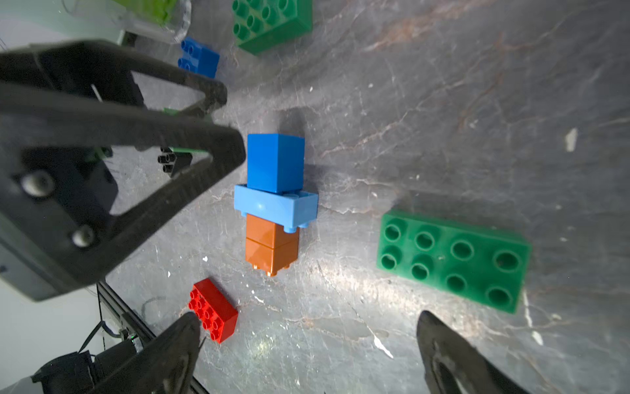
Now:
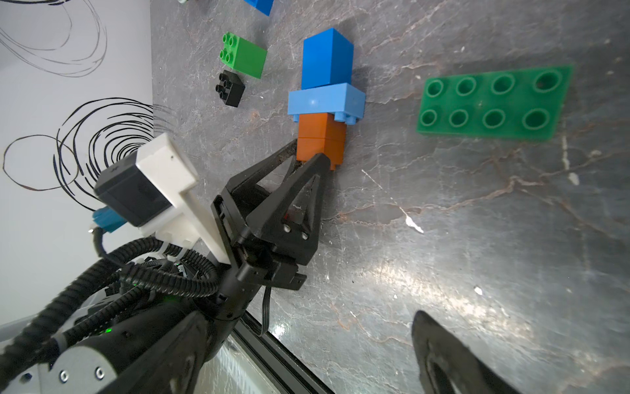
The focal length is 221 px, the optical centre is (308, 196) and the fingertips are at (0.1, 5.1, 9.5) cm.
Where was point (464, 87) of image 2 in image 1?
[423, 238]
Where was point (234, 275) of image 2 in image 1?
out of view
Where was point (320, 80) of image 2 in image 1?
[267, 185]
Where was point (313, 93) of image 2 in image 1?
[260, 197]
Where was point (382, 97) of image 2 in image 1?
[339, 205]
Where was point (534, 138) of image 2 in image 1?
[498, 311]
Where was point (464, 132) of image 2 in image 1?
[426, 283]
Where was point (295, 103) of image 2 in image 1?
[242, 200]
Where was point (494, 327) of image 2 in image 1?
out of view
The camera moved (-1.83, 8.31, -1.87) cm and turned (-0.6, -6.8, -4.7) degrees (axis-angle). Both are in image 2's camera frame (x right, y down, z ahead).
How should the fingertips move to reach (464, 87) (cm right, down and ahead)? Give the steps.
Same point in image 1: (423, 238)
Lens distortion: small
Corrected for the turn = (423, 238) rotated by (0.6, 6.8, 4.7) degrees = (454, 250)
Disparity in y = 250 - 87 = 163 px
Pixels from centre = 250 - 196 = 54 px
Depth = (focal length × move down - pixels from centre × move ahead) / disparity = (221 × 8.31 - 54 × (-1.87)) / 163 = (1836.51 - (-100.98)) / 163 = 1937.49 / 163 = 11.9 cm
Right of the camera ≈ 8.4 cm
Down from the camera ≈ -5.5 cm
From the fingertips = (right, down, depth) - fingertips = (8.4, -5.5, 11.9) - (0.1, 5.1, 9.5) = (8.3, -10.6, 2.4) cm
Is that point where the fingertips would close? no
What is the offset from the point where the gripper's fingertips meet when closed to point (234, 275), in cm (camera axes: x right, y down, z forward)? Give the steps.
Same point in image 1: out of view, so can't triangulate
Depth ≈ 17.5 cm
Right of the camera ≈ -5.9 cm
Down from the camera ≈ 5.9 cm
From the fingertips = (right, down, depth) - fingertips = (-5.9, 5.9, 17.5) - (0.1, 5.1, 9.5) = (-6.0, 0.8, 8.0) cm
Is that point where the fingertips would close? no
